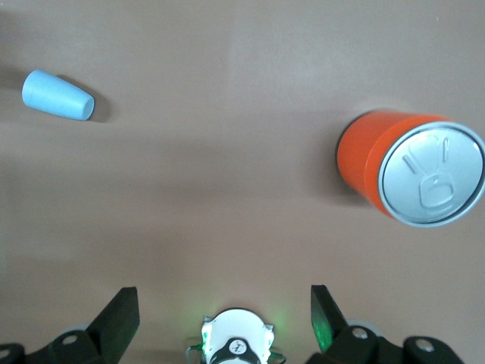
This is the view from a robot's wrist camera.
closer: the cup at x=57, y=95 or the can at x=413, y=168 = The can.
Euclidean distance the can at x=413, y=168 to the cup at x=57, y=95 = 25.2 inches.
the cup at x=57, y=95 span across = 2.8 inches.
